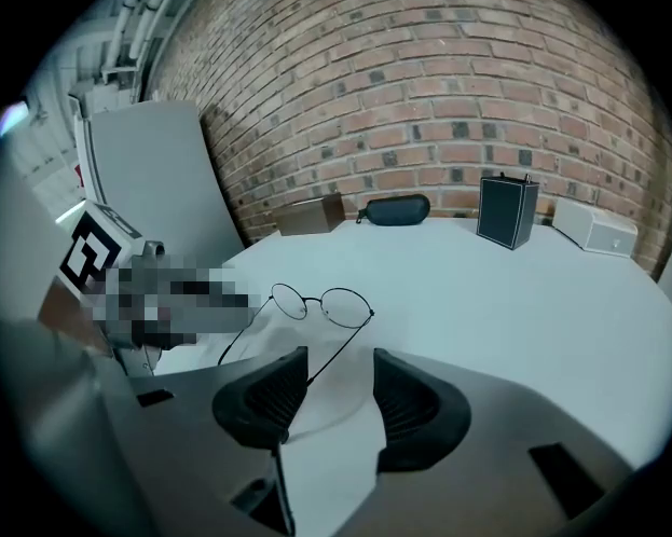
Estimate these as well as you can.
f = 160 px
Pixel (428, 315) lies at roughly 164 millimeters from the camera.
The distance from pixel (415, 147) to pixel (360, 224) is 261 millimeters.
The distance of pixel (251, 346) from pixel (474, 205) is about 578 millimeters.
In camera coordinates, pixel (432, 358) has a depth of 128 millimeters.
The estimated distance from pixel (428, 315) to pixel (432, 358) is 50 millimeters.
